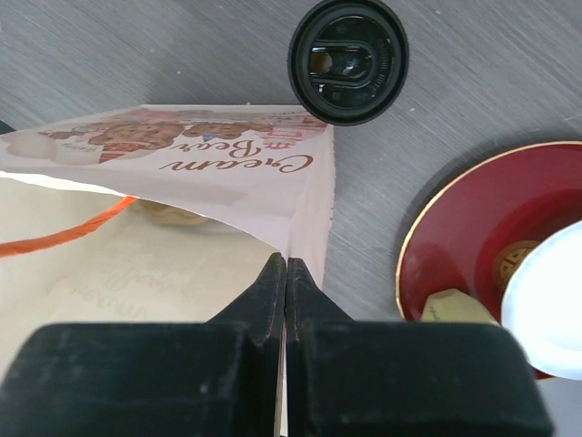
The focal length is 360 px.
**Does the spot at (x=183, y=131) appear closer to the camera than the spot at (x=359, y=251) in this picture?**
yes

**How far away does the spot at (x=216, y=25) sit from the point where this was shot in centimetres?**
35.9cm

**What's the z-distance of the spot at (x=132, y=22) from the camera in centimetres?**
36.4cm

**How far is the spot at (x=456, y=32) from the spot at (x=238, y=112) in centimetres?**
22.7cm

**How far back from the lens is the spot at (x=238, y=112) in centimetres?**
35.5cm

**Does the spot at (x=456, y=32) lie beyond 80cm of the camera?**
no

**Depth to the spot at (x=165, y=176), please. I need it in centimetres.**
17.6cm

